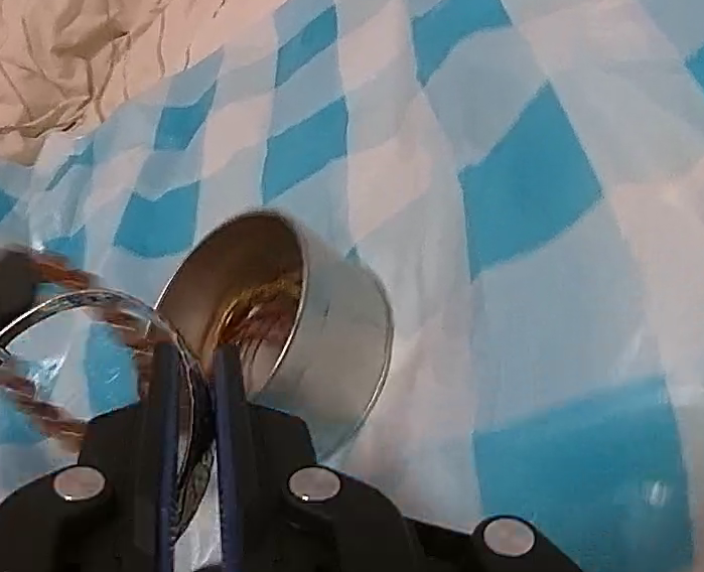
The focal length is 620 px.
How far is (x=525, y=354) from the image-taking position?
0.17 meters

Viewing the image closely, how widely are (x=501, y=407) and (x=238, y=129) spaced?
0.28m

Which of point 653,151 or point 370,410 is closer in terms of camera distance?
point 653,151

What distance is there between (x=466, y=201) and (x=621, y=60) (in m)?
0.08

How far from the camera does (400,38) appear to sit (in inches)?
12.33

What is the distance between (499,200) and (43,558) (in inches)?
7.27

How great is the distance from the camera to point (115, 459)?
0.09 m

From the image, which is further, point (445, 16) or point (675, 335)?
point (445, 16)

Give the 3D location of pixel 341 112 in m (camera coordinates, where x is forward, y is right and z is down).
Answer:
(0.326, -0.004, -0.093)

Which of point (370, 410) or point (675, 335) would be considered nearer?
point (675, 335)

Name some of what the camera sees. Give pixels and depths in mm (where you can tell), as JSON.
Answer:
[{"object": "blue-checked plastic sheet", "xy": [647, 61], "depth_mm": 200}, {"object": "amber bracelet", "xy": [93, 293]}, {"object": "round metal tin", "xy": [324, 343], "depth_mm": 208}]

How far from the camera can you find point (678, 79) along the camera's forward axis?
0.615 feet

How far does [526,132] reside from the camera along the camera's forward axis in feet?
0.69

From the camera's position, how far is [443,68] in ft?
0.86

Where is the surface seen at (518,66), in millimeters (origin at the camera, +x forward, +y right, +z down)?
(222, 67, -80)

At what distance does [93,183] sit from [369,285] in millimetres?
280

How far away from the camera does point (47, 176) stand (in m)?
0.47

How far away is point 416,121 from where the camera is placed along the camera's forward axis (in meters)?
0.27
